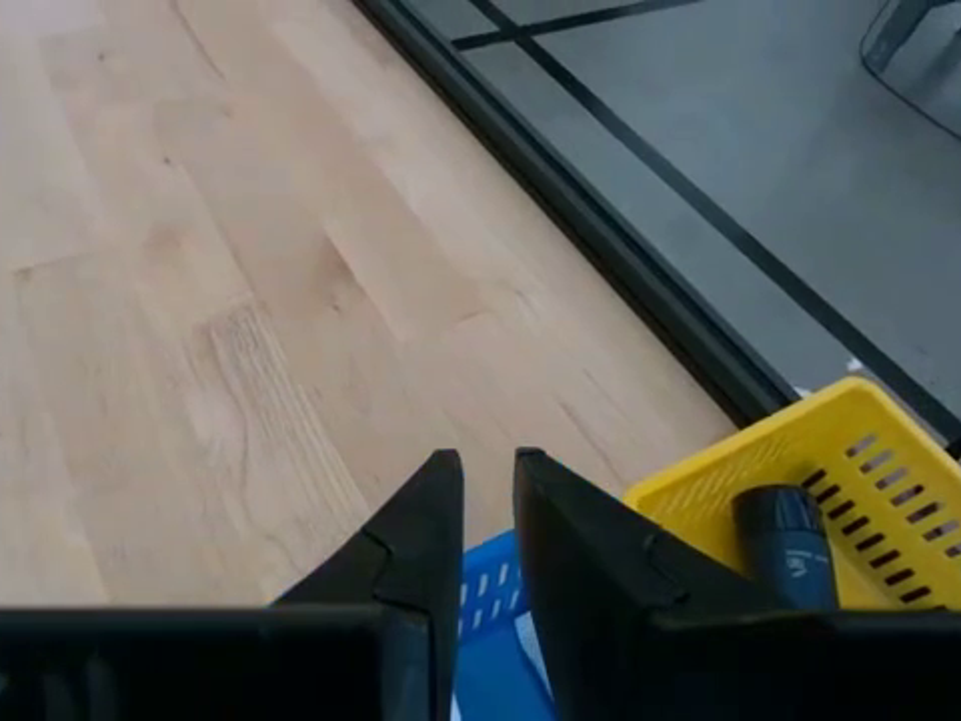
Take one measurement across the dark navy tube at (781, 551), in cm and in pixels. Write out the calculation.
True size ~ 2.8 cm
Opposite edges: (745, 560), (828, 540)
Size in pixels = sqrt((828 - 745)**2 + (560 - 540)**2) = 85 px
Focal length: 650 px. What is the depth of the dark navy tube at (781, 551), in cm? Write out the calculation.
Depth = focal length * true size / size in pixels = 650 * 2.8 / 85 = 21.4 cm
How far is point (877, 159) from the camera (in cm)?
184.2
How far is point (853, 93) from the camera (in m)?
2.04
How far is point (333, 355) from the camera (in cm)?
28.1
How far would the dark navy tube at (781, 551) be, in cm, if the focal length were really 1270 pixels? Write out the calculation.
Depth = focal length * true size / size in pixels = 1270 * 2.8 / 85 = 41.8 cm
